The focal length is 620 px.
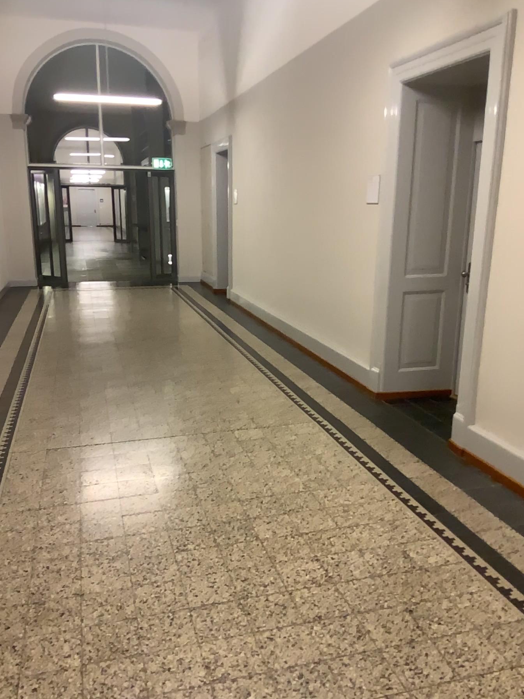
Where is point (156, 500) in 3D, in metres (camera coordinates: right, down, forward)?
(-0.55, 0.79, 3.22)

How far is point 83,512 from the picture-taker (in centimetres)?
309

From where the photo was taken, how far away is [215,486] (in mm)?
3398

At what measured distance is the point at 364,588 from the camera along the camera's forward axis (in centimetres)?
250

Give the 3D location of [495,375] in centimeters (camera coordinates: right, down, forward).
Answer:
(135, 15, 357)

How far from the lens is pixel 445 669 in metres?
2.07

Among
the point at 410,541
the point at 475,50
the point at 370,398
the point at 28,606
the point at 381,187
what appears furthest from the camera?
the point at 370,398

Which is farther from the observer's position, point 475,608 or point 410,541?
point 410,541

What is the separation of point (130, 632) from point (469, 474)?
214cm

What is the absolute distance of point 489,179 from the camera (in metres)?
3.51

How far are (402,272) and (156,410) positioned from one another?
2132mm

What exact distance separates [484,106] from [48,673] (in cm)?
359

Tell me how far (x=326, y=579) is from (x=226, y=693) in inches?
28.1

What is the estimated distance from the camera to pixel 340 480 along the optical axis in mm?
3489

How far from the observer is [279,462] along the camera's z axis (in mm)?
3717

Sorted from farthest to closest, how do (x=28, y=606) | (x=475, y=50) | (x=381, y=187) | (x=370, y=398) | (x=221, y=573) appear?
(x=370, y=398) > (x=381, y=187) > (x=475, y=50) > (x=221, y=573) > (x=28, y=606)

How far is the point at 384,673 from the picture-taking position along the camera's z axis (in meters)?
2.05

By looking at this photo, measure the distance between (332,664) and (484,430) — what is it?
1.98 meters

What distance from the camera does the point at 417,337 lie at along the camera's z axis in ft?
16.1

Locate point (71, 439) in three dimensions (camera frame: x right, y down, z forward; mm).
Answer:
(-1234, 583, 4014)

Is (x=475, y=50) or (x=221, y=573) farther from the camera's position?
(x=475, y=50)

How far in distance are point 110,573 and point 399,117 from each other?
359 centimetres

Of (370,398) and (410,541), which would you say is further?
(370,398)
